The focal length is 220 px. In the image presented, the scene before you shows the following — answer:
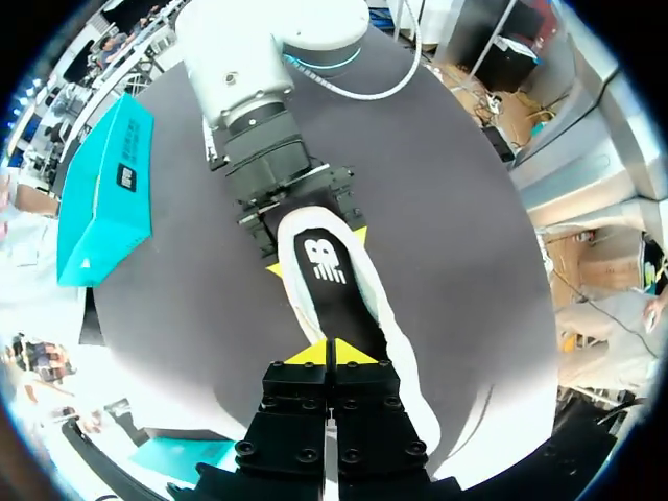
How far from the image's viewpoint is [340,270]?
0.248m

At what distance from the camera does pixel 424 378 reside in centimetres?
26.2

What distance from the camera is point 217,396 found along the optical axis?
0.901ft

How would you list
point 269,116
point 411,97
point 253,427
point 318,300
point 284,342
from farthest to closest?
point 411,97
point 284,342
point 318,300
point 269,116
point 253,427

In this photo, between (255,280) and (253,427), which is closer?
(253,427)

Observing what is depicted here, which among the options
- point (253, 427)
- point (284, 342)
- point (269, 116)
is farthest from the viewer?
point (284, 342)

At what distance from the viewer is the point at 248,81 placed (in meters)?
0.141

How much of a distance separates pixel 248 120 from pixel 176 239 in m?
0.257

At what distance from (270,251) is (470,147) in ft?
1.190

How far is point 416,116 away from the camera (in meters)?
0.306

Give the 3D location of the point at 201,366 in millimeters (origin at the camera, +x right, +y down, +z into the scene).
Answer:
(-213, 182, 282)

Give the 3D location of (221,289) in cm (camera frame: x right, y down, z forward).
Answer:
(-16.2, 5.0, 29.4)

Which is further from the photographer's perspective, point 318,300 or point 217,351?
point 217,351

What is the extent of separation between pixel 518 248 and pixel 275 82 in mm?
410

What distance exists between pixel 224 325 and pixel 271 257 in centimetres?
14.1

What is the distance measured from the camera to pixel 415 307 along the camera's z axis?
275mm

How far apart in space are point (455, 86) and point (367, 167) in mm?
1696

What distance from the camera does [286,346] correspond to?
280 mm

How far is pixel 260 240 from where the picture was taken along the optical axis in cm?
24.0

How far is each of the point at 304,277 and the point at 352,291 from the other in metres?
0.057

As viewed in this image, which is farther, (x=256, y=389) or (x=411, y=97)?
(x=411, y=97)

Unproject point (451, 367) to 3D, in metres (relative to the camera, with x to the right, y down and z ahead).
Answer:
(0.176, 0.165, 0.261)

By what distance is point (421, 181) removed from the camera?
29.4cm
